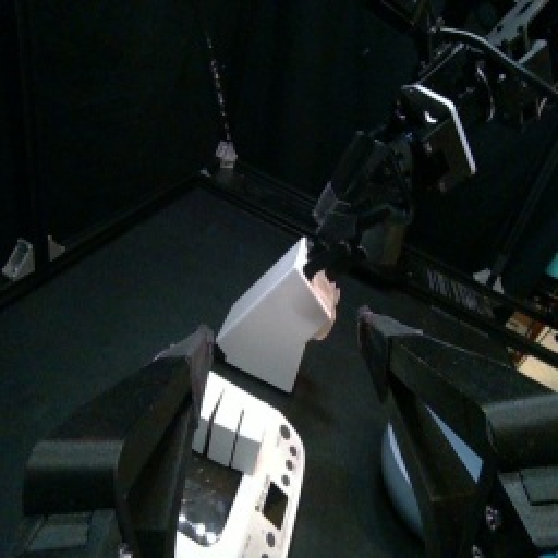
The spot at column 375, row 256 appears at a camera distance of 64.7 centimetres.
